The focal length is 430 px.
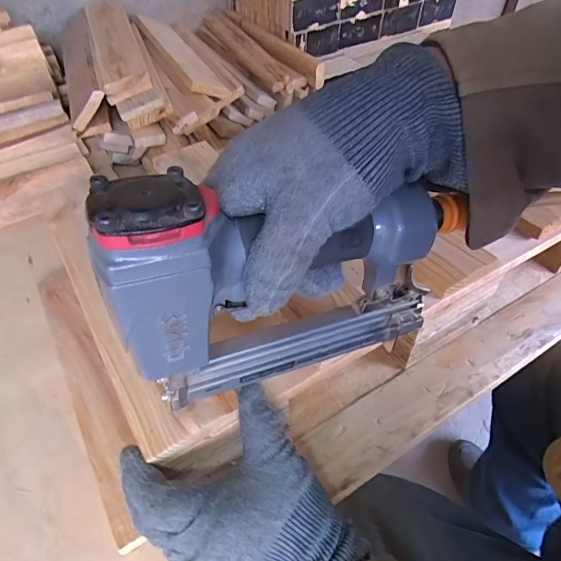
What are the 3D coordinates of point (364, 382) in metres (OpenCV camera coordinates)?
(0.090, 0.110, 0.463)

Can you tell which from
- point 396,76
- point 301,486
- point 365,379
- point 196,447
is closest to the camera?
point 396,76

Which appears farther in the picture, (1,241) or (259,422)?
(1,241)

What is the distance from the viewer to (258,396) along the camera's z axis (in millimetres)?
321

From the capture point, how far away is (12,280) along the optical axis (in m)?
0.577

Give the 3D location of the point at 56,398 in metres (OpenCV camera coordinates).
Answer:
(-0.242, 0.127, 0.464)

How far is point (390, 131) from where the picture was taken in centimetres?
20.9

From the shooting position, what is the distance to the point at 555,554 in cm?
40.2

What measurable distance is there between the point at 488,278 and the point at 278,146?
0.322m

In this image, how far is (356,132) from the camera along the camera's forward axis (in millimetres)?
204

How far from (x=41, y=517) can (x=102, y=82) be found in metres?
0.583

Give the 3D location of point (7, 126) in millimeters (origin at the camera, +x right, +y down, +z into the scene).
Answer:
(-419, -236, 662)

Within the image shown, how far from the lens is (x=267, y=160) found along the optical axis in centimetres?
21.0

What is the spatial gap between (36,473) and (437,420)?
39.7 centimetres

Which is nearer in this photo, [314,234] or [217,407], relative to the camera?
[314,234]

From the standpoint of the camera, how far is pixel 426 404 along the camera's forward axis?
17.54 inches

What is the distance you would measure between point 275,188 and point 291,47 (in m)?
0.759

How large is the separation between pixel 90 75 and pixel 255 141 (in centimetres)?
58.2

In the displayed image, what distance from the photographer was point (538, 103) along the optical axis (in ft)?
0.706

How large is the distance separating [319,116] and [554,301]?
1.572ft

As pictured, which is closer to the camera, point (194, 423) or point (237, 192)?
point (237, 192)

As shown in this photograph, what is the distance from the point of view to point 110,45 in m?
0.710

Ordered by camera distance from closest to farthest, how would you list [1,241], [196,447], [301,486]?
[301,486], [196,447], [1,241]
